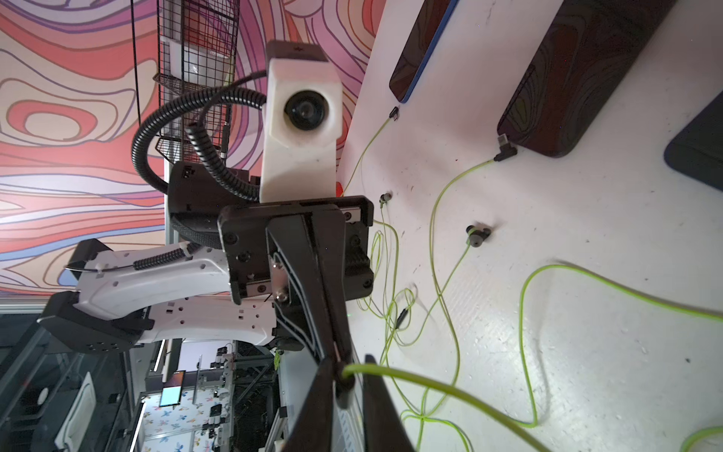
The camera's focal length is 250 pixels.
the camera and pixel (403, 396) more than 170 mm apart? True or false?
true

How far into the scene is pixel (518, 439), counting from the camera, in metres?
About 0.213 m.

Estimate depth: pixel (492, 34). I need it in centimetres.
It's 27.8 cm away.

